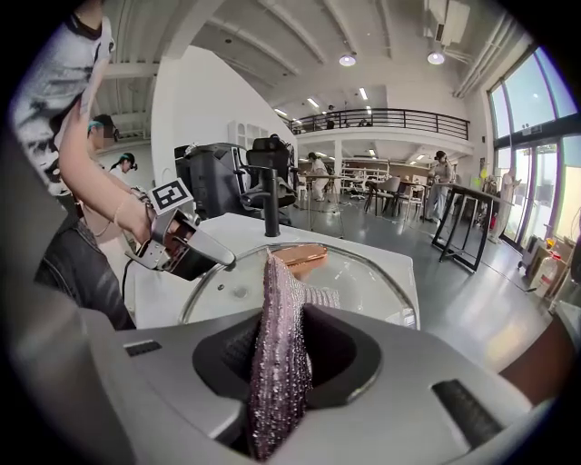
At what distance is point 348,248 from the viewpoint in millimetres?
290

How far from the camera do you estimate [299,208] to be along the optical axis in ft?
8.90

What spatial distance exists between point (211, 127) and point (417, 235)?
3.75 meters

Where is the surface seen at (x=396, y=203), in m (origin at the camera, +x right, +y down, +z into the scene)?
(2.050, -0.623, 2.294)

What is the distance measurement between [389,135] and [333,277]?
19.457 ft

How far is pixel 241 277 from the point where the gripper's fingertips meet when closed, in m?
0.14

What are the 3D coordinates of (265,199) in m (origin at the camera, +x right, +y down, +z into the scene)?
(-0.068, -0.090, 0.332)

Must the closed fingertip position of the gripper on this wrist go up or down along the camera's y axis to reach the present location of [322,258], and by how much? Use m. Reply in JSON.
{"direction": "up", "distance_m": 0.027}

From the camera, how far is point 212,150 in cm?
110.1

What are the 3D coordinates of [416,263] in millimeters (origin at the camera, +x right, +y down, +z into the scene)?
(1114, 257, 972)

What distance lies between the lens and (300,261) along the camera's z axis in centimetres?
14.0

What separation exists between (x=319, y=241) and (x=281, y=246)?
94 mm

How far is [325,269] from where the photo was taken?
0.788ft

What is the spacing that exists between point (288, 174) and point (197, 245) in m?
1.57

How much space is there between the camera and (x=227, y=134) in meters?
2.17

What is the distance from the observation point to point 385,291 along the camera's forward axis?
0.577 ft

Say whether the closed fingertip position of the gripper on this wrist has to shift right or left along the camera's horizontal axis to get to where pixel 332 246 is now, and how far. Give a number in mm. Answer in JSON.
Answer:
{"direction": "right", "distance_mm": 93}

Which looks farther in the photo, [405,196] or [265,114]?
[265,114]

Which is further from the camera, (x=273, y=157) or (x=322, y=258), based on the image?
(x=273, y=157)

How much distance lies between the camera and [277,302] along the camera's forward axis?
8.2 cm

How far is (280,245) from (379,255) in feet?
0.71

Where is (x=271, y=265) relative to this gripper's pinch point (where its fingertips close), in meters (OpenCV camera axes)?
(-0.009, -0.029, -0.001)

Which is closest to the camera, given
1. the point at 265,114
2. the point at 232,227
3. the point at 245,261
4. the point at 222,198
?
the point at 245,261

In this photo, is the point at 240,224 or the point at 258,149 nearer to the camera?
the point at 240,224

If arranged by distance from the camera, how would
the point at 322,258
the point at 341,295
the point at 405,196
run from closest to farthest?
the point at 322,258 → the point at 341,295 → the point at 405,196

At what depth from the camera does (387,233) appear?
5.161 feet

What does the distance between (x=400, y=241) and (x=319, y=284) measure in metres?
1.72
